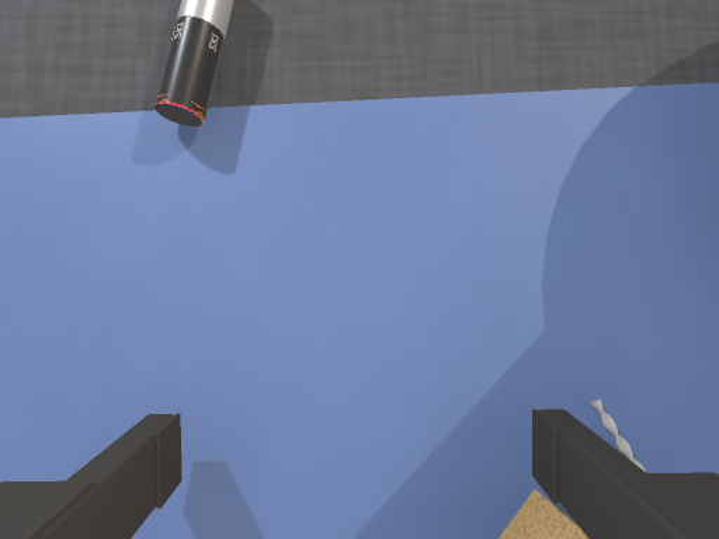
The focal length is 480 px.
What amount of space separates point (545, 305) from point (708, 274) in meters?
0.051

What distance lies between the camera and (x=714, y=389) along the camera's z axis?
0.460ft

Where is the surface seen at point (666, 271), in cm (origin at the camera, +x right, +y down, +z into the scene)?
(9.3, 0.1, 14.5)

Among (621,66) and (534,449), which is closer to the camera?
(534,449)

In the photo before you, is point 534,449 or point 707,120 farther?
point 707,120

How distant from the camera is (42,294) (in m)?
0.142

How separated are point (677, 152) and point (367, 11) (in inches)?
4.28

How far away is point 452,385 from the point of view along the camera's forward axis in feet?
0.458

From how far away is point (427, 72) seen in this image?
0.154 meters

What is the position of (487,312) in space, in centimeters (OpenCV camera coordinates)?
(3.9, 1.3, 14.3)

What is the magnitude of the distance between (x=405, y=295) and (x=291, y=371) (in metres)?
0.040

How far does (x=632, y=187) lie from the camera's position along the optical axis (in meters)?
0.148

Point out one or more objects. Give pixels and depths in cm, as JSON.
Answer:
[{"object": "battery", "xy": [193, 61], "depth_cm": 13.7}]

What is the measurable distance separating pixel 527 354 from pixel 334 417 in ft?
0.196

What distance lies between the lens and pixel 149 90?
15.2 cm

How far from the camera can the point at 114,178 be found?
147mm

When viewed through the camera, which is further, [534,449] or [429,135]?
[429,135]

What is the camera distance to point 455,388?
140 millimetres
